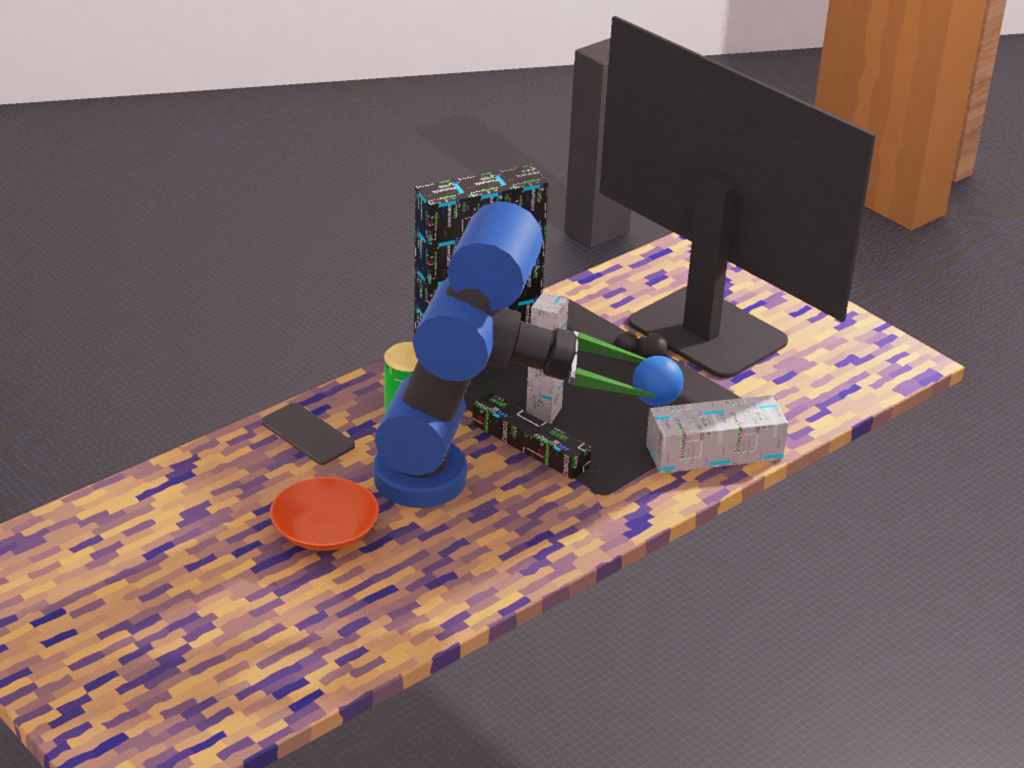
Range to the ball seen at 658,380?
around 2.50 m

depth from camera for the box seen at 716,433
around 2.73 m

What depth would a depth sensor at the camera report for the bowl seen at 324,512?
around 2.65 m

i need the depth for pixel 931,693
around 3.61 m

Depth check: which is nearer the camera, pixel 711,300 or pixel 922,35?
pixel 711,300

